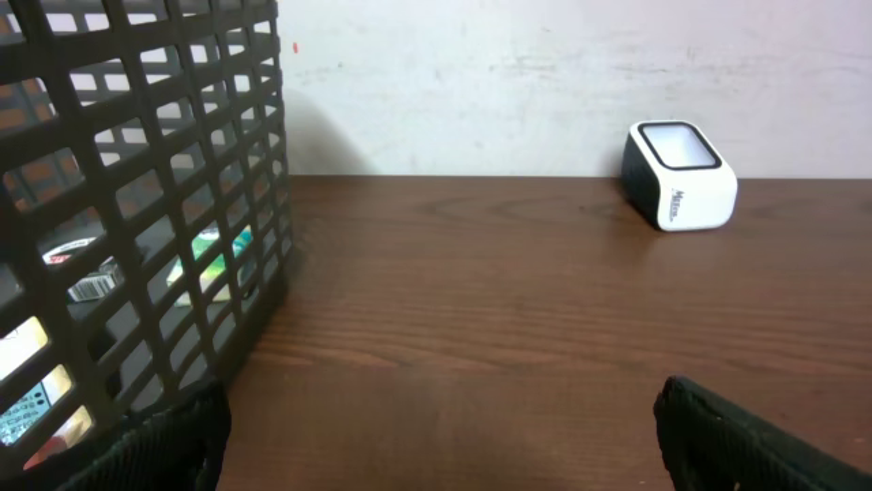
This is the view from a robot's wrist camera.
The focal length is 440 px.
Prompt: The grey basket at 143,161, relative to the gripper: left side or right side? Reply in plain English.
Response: For alignment with the grey basket at 143,161, the direction of travel is left.

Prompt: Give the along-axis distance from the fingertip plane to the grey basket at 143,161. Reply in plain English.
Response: In the pointing direction, the distance still to close between the jaws and the grey basket at 143,161 is 115 mm.

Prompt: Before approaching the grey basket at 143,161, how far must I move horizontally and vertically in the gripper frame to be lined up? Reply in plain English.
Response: The alignment correction needed for the grey basket at 143,161 in gripper coordinates is 127 mm left and 22 mm up.

